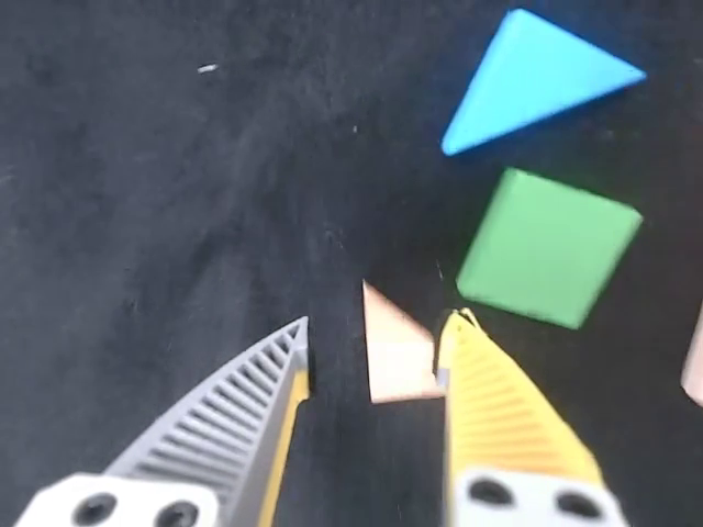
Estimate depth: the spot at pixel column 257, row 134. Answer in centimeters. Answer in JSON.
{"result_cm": 13.0}

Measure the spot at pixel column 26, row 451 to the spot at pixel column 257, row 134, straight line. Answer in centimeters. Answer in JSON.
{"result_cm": 13.2}

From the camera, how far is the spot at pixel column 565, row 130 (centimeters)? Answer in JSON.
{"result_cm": 13.0}

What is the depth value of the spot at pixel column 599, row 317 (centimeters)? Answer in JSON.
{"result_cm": 15.0}

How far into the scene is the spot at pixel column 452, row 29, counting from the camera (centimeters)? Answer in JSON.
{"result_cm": 12.1}

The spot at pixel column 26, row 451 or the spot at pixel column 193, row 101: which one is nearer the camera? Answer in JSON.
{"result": "spot at pixel column 193, row 101"}

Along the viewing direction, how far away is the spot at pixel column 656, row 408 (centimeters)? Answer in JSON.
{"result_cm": 16.2}

